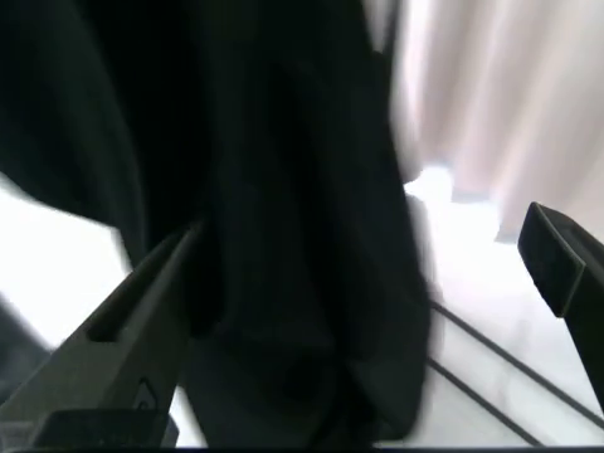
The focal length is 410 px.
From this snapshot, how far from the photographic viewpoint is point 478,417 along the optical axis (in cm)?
95.0

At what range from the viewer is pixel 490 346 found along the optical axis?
1053 millimetres

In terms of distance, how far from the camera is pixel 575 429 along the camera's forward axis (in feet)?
3.03

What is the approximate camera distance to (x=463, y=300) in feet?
3.66

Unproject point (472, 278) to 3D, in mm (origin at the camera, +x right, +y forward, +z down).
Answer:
(502, 1145, 154)

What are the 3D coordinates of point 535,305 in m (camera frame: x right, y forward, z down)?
(0.655, 1.072, 0.221)

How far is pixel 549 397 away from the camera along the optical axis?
3.180ft

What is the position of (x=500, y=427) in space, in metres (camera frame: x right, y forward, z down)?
(0.484, 0.937, 0.490)

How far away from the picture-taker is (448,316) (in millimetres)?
1099

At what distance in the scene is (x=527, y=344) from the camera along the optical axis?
1.03m

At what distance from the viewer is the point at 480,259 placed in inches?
46.14

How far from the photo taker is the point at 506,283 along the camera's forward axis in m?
1.12
